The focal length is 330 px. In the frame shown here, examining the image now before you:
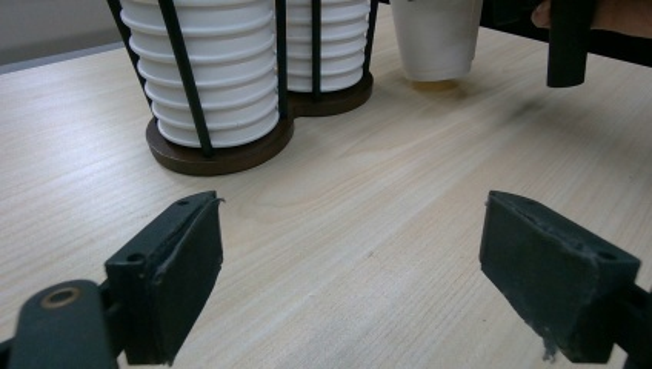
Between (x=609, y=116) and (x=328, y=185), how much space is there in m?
0.256

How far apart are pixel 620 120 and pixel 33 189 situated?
441 mm

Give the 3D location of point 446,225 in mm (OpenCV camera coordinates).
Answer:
(69, 23, 190)

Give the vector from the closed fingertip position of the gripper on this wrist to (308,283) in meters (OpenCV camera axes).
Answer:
(-0.018, 0.040, 0.048)

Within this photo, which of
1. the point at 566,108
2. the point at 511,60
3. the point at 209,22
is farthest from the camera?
the point at 511,60

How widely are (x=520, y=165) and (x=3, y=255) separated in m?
0.312

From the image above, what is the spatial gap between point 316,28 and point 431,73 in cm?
11.5

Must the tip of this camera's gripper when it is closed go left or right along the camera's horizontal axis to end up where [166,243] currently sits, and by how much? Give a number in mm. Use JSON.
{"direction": "left", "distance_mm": 44}

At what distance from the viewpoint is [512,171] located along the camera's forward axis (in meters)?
0.225

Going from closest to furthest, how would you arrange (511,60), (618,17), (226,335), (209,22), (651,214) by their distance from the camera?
(226,335) < (209,22) < (651,214) < (618,17) < (511,60)

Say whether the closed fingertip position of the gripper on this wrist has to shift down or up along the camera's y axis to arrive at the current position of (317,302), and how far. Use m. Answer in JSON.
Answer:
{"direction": "down", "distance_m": 0.047}

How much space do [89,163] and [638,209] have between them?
0.356 metres

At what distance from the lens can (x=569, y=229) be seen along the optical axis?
0.232 feet

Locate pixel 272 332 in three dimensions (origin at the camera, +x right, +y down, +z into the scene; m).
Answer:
(-0.023, 0.064, 0.144)

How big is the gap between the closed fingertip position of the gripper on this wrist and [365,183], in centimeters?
10.3

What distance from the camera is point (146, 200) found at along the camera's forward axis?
20.4 cm

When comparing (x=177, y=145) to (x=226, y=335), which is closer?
(x=226, y=335)

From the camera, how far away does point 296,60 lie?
0.836 feet

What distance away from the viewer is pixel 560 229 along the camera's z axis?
7.1 centimetres

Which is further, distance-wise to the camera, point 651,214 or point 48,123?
point 48,123

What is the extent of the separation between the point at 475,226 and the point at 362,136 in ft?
0.352

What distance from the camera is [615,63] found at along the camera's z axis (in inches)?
14.39

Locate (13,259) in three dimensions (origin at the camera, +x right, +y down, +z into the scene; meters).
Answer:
(-0.162, 0.038, 0.171)

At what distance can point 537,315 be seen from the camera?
0.242ft

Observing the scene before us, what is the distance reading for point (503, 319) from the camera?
0.149 metres

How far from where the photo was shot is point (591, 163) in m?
0.232

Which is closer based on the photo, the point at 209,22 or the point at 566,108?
the point at 209,22
